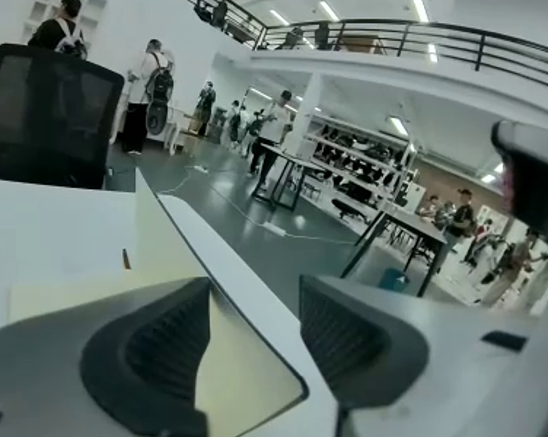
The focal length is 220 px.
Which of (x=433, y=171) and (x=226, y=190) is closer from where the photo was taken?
(x=226, y=190)

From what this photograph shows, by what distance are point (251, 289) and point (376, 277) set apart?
253.9 cm

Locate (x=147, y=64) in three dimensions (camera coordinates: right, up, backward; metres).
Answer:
(-1.801, 2.129, -2.299)

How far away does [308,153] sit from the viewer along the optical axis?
2.936 m

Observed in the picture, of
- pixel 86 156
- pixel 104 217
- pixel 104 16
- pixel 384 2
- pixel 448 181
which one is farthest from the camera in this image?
pixel 448 181

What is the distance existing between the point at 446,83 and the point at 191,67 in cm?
406.0

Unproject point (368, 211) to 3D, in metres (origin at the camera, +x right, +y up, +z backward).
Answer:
(1.654, 0.075, -3.788)

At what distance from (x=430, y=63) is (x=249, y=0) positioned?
6.562 meters

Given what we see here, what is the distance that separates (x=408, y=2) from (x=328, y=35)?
2783 mm

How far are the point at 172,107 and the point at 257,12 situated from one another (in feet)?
22.714

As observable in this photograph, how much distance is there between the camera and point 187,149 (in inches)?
147.63

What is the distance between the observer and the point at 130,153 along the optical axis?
2.580 metres

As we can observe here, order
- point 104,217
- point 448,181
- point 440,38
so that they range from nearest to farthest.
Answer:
point 104,217, point 440,38, point 448,181

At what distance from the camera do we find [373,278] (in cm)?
242.4

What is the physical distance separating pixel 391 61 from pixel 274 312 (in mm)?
3956

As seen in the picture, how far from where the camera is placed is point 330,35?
3853 millimetres

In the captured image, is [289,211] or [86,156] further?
[289,211]

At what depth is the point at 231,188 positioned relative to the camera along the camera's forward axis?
3.072 metres

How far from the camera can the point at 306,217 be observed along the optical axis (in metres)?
3.271

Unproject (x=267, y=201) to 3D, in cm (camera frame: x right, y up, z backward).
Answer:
(-9.3, 23.8, -317.9)

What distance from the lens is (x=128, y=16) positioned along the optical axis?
1.818 meters

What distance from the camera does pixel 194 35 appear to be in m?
2.651

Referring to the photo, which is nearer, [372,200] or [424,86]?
[424,86]
